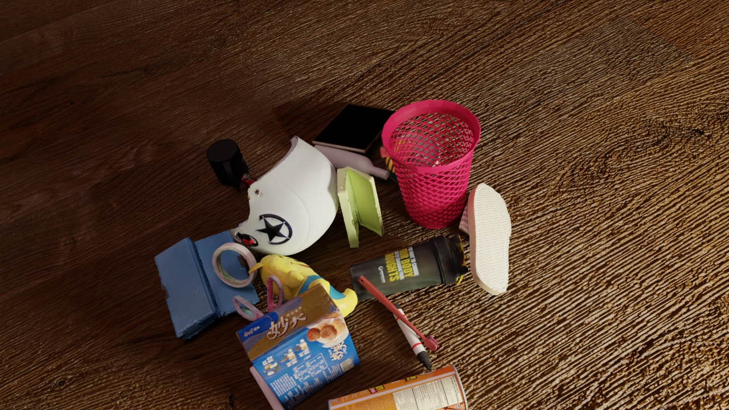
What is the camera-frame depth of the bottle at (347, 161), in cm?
123.7
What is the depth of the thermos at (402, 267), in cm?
101.3
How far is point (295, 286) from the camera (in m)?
0.95
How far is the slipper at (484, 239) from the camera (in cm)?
102.0
